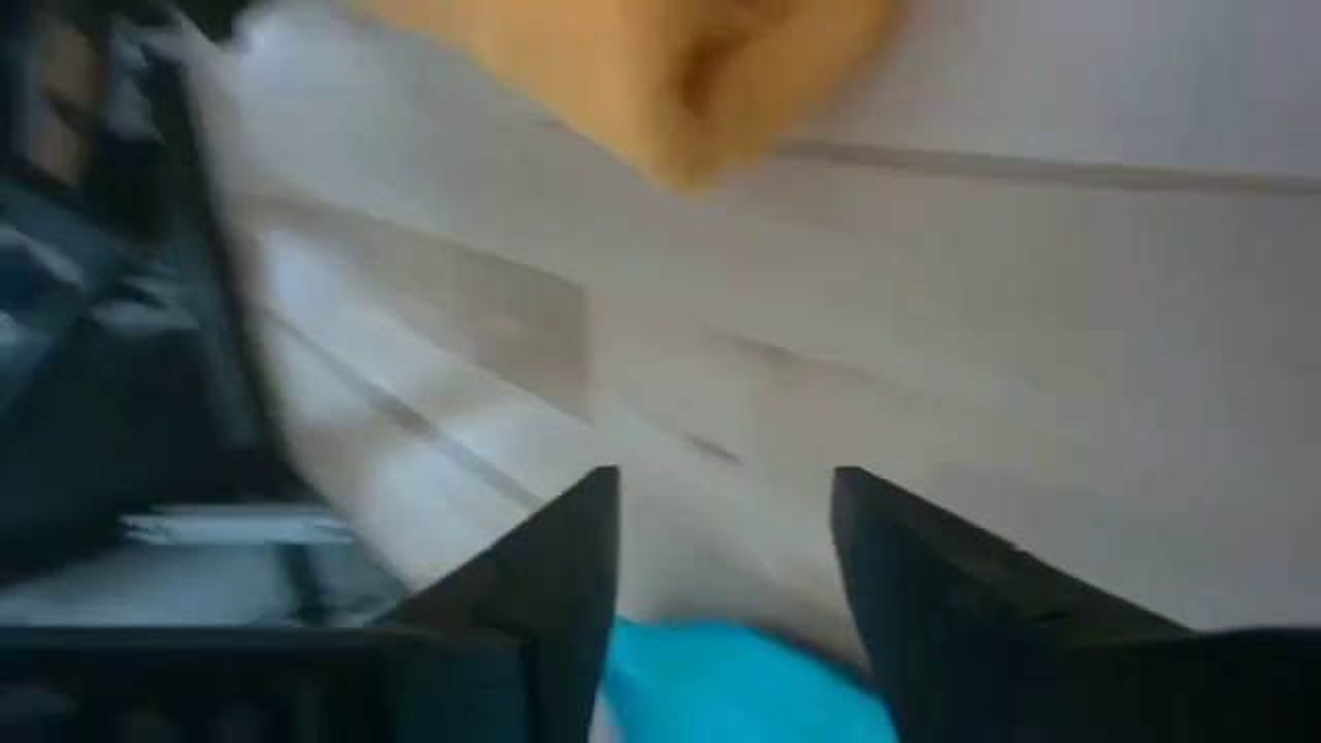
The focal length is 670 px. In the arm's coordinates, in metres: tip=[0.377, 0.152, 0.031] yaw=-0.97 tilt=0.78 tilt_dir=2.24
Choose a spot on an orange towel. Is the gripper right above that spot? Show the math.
Orange towel: pixel (682, 79)
Going straight down, the gripper lands at: (863, 403)
Error right in the picture ≈ -0.019 m
Error up in the picture ≈ 0.062 m
Picture right, in the arm's axes = (cos(yaw), sin(yaw)) = (cos(-0.97), sin(-0.97)) = (0.565, -0.825)
Picture up, in the arm's axes = (-sin(yaw), cos(yaw)) = (0.825, 0.565)
Move = error right × picture right + error up × picture up = -0.019 × (0.565, -0.825) + 0.062 × (0.825, 0.565) = (0.040, 0.051) m
Goal = tip + move = (0.377, 0.152) + (0.040, 0.051) = (0.417, 0.203) m
Distance to move = √(0.040² + 0.051²) = 0.065 m
Lined up (within 0.02 m)? 0.065 ≥ 0.02, so no
